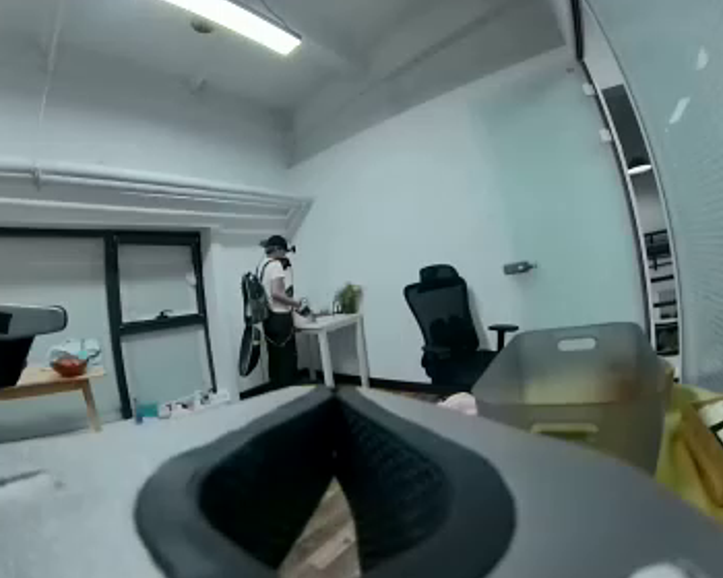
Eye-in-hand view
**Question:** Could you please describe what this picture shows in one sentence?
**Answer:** A wide-angle view of a white-walled room shows a person in a cap standing at a white table by the far wall, with a black office chair, a translucent bin and dark-framed windows nearby.

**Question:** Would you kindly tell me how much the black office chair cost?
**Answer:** I'm sorry, but the chair's price can't be told from the photo.

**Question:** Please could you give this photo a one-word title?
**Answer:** Workroom

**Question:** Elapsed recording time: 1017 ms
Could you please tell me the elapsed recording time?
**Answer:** 1017 ms

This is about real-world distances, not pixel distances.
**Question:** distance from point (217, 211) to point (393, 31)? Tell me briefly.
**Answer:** About 2.75 m, straight-line.

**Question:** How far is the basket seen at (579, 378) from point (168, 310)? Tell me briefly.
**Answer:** Around 3.43 m.

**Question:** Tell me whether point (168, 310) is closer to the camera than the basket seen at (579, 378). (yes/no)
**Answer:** no

